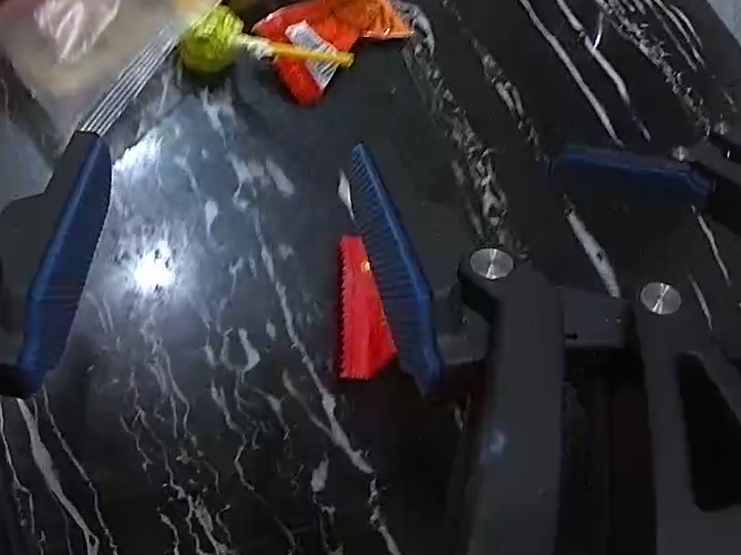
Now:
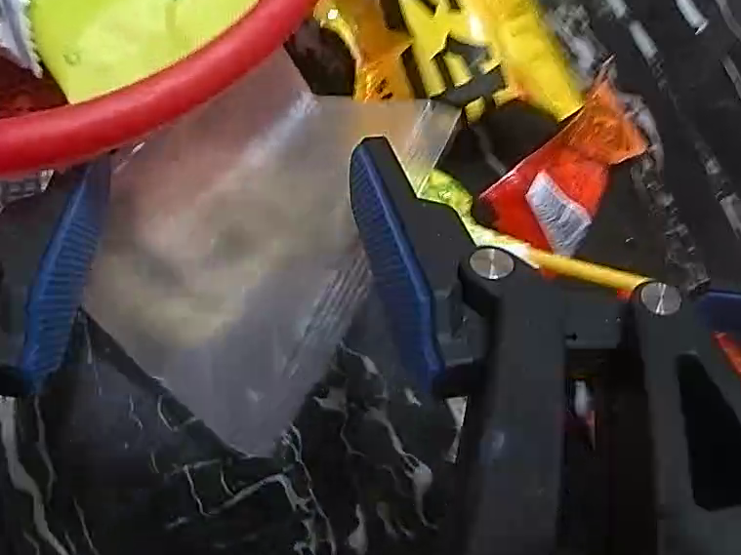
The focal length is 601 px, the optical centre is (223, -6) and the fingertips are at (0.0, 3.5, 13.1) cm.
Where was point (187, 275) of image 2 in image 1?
[59, 48]
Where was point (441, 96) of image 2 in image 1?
out of view
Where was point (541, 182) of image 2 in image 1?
[300, 27]
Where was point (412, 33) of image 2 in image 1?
out of view
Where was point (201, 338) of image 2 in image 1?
[70, 96]
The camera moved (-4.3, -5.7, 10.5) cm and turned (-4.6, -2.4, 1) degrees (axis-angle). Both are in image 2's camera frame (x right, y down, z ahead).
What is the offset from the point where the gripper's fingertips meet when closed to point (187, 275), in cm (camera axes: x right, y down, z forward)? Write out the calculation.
Same point in image 1: (59, 48)
Lens distortion: too large to triangulate
Depth by eye ≈ 12.6 cm
Right of the camera ≈ -0.8 cm
Down from the camera ≈ 6.4 cm
From the fingertips = (right, down, depth) − fingertips = (-0.8, 6.4, 12.6) − (0.0, 3.5, 13.1) = (-0.8, 2.9, -0.5) cm
Between the fingers? no
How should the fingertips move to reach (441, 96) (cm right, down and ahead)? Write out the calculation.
Same point in image 1: out of view, so can't triangulate
Depth by eye ≈ 14.4 cm
Right of the camera ≈ 5.5 cm
Down from the camera ≈ 2.6 cm
From the fingertips = (right, down, depth) − fingertips = (5.5, 2.6, 14.4) − (0.0, 3.5, 13.1) = (5.5, -0.9, 1.3) cm
Between the fingers? no
